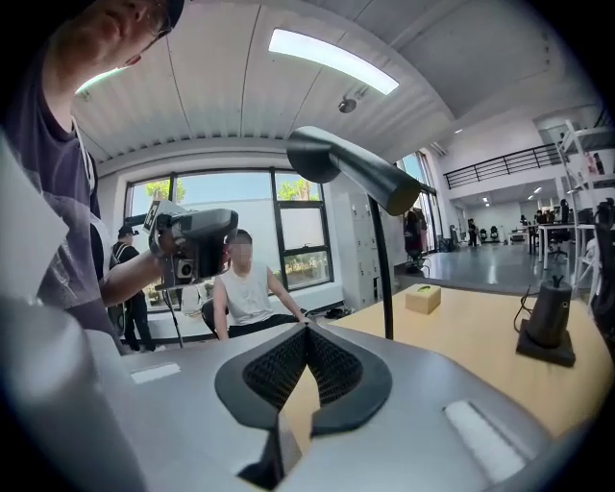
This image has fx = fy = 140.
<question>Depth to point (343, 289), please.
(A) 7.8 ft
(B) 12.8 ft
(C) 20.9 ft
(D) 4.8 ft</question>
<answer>A</answer>
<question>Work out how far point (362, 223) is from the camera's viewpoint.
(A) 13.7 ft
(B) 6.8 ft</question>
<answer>B</answer>
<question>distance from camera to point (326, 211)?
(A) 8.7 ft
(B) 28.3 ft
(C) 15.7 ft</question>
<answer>A</answer>
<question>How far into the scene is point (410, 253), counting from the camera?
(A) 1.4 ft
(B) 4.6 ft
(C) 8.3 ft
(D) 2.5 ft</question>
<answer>C</answer>
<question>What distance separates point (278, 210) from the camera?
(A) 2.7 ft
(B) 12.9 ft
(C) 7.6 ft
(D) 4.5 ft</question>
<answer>C</answer>
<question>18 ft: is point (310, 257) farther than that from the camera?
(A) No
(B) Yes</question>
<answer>A</answer>
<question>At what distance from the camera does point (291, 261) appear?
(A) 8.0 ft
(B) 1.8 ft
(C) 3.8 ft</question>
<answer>A</answer>
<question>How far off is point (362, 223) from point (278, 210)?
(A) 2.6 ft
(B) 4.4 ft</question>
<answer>B</answer>
